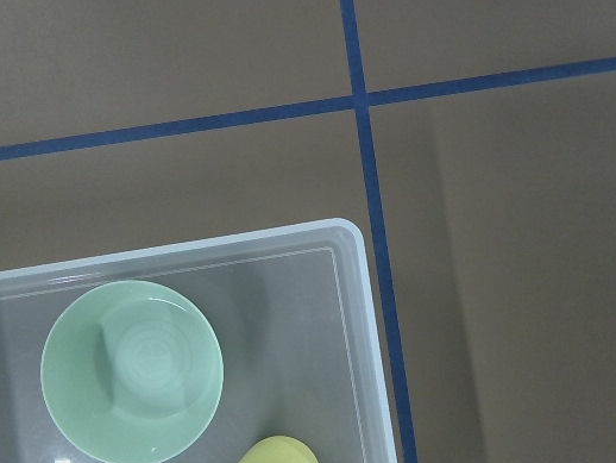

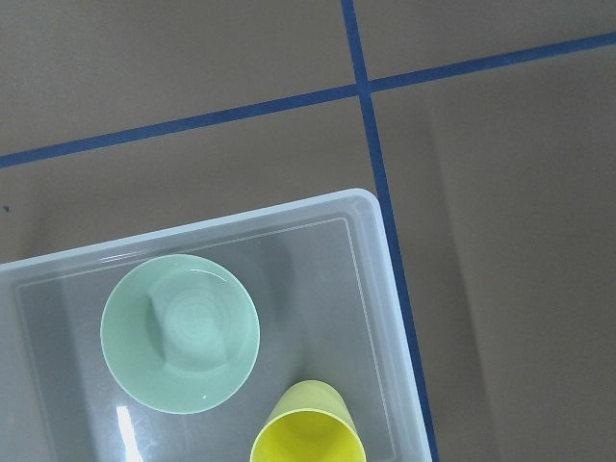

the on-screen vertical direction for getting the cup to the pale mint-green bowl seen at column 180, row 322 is up
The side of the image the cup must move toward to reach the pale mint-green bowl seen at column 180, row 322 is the left.
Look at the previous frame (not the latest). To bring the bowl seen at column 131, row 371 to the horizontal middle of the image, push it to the right.
